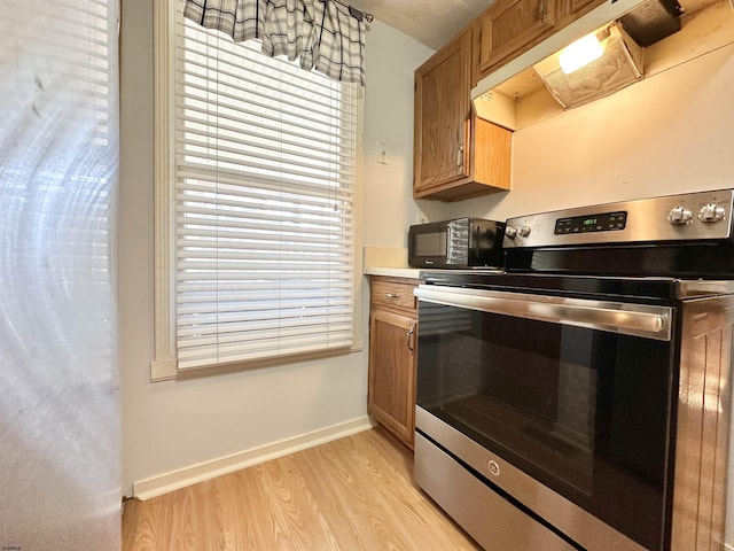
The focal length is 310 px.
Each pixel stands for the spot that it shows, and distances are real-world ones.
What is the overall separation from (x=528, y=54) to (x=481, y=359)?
1.22m

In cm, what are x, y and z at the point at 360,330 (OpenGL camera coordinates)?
(-4, -32, -182)

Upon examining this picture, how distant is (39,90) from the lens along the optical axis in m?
0.30

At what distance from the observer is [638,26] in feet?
3.68

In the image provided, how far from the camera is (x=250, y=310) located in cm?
146

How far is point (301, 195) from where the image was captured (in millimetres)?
1595

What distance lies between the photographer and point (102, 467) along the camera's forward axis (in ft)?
2.01

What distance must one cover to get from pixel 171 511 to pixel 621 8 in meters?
2.37

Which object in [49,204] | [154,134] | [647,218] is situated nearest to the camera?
[49,204]

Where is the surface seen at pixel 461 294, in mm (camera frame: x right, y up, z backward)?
(323, -65, -1068)

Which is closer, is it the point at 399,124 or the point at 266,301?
the point at 266,301

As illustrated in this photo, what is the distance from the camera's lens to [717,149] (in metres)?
1.05

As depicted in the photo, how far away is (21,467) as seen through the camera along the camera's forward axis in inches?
10.1

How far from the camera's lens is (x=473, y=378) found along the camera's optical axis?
3.50ft

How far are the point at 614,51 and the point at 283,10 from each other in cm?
137

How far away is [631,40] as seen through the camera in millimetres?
1163

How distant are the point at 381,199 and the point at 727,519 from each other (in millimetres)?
1837

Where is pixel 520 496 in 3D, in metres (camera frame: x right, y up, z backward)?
(0.44, -0.64, -0.91)

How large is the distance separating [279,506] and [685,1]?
7.56 feet

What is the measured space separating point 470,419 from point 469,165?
47.5 inches

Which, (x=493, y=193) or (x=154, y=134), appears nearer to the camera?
(x=154, y=134)

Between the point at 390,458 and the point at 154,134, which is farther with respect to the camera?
the point at 390,458

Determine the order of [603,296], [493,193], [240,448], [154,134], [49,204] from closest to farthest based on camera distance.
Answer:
[49,204], [603,296], [154,134], [240,448], [493,193]
